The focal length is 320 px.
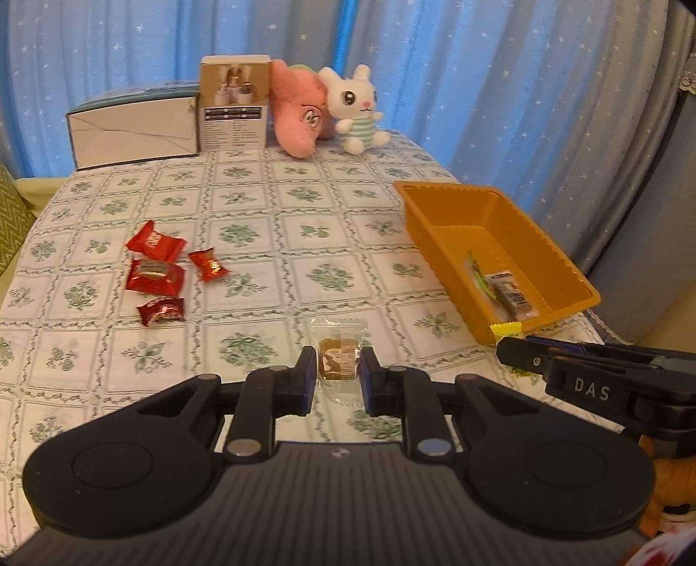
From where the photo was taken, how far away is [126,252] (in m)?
0.357

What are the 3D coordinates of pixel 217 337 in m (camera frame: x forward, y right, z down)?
(0.299, -0.119, 0.061)

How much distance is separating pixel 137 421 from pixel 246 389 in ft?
0.108

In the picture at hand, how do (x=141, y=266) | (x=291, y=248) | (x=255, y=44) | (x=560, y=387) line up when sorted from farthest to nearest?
(x=255, y=44) > (x=291, y=248) > (x=141, y=266) > (x=560, y=387)

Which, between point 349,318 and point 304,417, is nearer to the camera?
point 304,417

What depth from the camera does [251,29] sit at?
0.661 metres

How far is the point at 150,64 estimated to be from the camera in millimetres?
670

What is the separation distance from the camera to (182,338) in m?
0.289

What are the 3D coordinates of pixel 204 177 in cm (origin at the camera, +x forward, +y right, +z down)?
(50.5, -23.0, -16.7)

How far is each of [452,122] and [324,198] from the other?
641 millimetres

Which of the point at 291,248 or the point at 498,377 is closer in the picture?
the point at 498,377

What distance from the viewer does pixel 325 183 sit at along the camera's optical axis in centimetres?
53.9

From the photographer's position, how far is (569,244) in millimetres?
1069

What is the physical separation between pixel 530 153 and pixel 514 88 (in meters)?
0.283

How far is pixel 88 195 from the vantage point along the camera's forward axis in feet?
1.393

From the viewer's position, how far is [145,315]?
0.928 ft

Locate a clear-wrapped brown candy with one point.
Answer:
[337, 358]

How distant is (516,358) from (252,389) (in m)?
0.162
